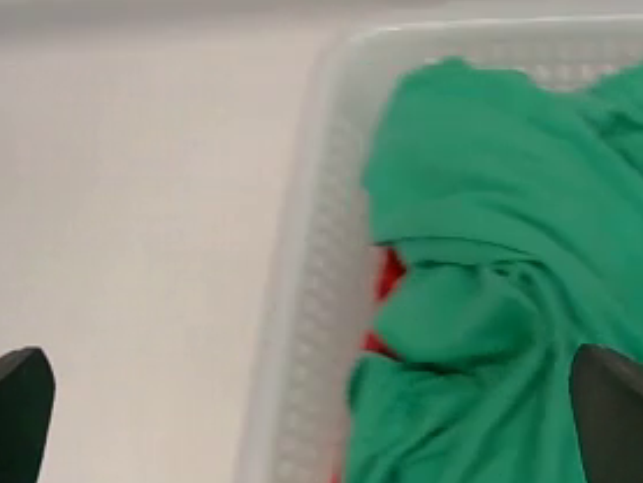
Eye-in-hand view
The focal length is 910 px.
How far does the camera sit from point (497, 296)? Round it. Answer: Approx. 0.33 m
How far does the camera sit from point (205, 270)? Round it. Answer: Approx. 0.53 m
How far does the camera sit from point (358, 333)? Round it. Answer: Approx. 0.44 m
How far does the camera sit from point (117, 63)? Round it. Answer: Approx. 0.62 m
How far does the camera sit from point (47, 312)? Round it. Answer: Approx. 0.55 m
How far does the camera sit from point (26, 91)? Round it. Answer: Approx. 0.63 m
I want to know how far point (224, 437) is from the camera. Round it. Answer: Approx. 0.48 m
